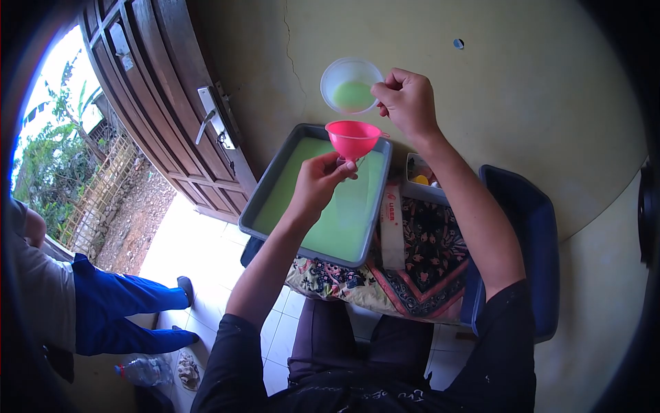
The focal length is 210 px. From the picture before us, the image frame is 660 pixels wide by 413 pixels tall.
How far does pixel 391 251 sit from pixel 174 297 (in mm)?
1132

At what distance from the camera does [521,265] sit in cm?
20.6

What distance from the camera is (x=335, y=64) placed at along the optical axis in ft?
0.790

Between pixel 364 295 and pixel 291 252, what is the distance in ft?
0.832

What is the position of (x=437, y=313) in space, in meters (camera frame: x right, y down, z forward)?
(0.273, 0.258, 0.461)

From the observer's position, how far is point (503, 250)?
21.0 cm

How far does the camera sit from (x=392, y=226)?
56.2 centimetres

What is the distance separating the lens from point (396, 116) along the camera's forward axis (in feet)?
0.777

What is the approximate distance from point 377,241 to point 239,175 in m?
0.576

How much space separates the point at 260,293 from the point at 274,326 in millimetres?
903

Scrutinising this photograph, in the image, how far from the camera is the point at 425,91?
0.211m

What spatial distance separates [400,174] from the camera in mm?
646

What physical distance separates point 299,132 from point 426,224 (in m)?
0.475

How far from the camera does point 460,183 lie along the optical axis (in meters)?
0.227

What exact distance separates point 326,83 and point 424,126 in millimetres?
149

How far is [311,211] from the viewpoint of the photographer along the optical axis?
306 millimetres

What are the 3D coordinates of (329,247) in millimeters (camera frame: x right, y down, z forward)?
(-8, 68, 434)

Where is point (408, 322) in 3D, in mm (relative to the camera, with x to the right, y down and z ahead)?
(283, 405, 686)
